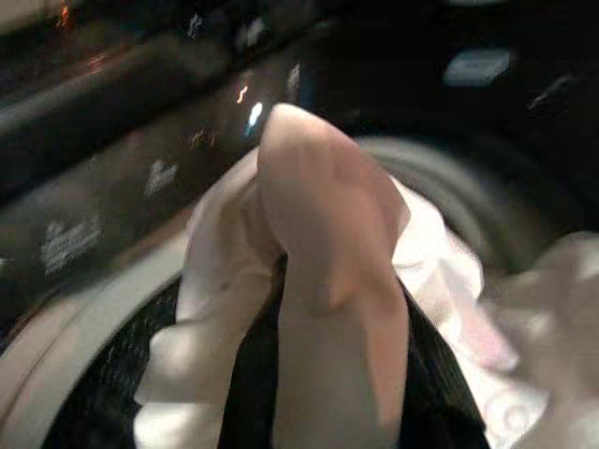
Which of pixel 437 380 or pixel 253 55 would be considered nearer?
pixel 437 380

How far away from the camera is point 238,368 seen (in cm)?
6.9

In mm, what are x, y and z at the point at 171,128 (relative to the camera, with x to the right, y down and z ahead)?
(-97, -72, 285)

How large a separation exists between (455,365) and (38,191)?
0.902 feet

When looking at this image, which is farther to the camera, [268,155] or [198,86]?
[198,86]

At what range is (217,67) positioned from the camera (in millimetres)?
302

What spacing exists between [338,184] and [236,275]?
0.121ft

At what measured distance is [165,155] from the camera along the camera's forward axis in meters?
0.281

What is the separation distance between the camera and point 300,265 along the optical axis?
0.226ft

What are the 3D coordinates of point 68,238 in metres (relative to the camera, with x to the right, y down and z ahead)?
(-0.158, 0.009, 0.259)

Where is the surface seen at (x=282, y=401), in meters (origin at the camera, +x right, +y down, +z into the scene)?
(-0.003, 0.028, 0.060)

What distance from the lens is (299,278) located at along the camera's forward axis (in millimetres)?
69

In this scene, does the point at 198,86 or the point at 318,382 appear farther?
the point at 198,86

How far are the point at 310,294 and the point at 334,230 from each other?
0.45 inches

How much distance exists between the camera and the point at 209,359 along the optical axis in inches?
3.23

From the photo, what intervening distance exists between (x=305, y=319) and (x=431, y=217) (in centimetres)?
6.4

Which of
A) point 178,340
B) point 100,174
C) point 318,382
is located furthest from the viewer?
point 100,174

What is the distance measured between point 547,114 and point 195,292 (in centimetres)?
28.0

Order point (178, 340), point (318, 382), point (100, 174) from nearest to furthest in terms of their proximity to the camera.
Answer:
1. point (318, 382)
2. point (178, 340)
3. point (100, 174)

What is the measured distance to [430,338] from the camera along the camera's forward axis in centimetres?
6.5

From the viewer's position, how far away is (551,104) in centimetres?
25.9

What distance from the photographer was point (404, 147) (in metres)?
0.377

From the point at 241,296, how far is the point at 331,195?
0.037m
